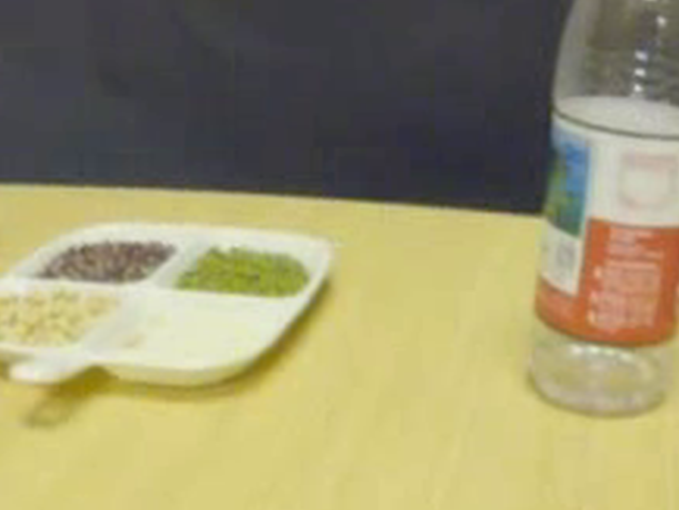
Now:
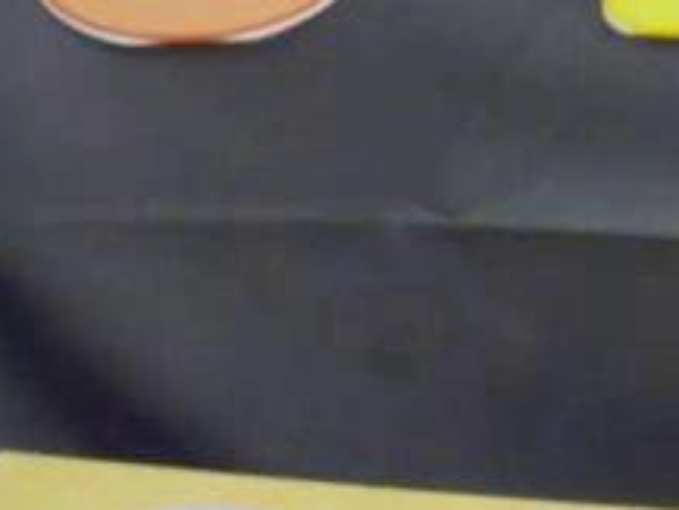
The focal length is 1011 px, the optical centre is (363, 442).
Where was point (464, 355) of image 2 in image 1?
[187, 72]
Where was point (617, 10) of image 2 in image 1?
out of view
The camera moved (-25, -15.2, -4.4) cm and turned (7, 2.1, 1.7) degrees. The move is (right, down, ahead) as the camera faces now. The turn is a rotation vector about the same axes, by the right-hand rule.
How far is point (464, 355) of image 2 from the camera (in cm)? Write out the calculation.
In image 1: (187, 72)
Lens distortion: too large to triangulate
Depth ≈ 79.2 cm
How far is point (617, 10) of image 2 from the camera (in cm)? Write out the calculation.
In image 1: out of view, so can't triangulate
Depth ≈ 67.0 cm
